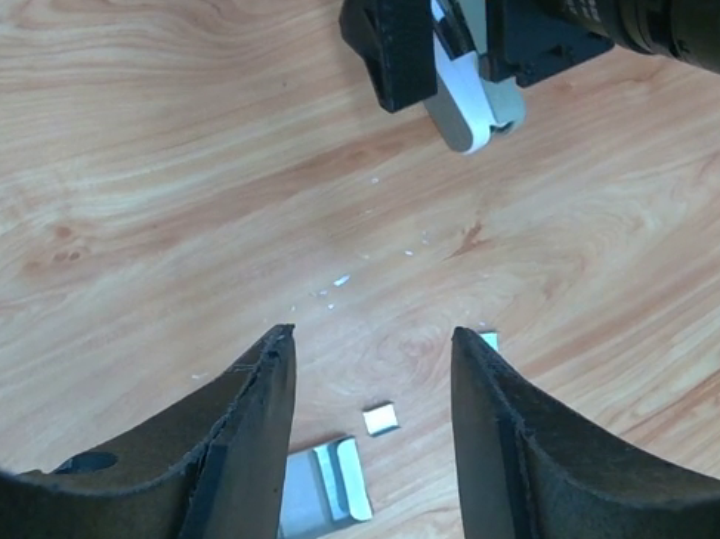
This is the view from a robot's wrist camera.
Prompt: please estimate depth for pixel column 571, row 219
Response: 35.6 cm

Prompt: please estimate depth for the staples at column 324, row 486
Response: 29.5 cm

Prompt: please estimate depth for pixel column 506, row 439
Response: 8.5 cm

Prompt: please estimate depth for pixel column 65, row 59
Response: 28.4 cm

Prompt: please estimate depth for pixel column 104, row 112
Response: 28.7 cm

Prompt: please estimate depth for pixel column 61, row 368
Response: 27.1 cm

Prompt: At what distance from the camera does pixel column 448, row 331 appear?
Response: 32.6 cm

Prompt: Along the viewing direction, how far away is pixel column 213, row 207?
Response: 29.7 cm

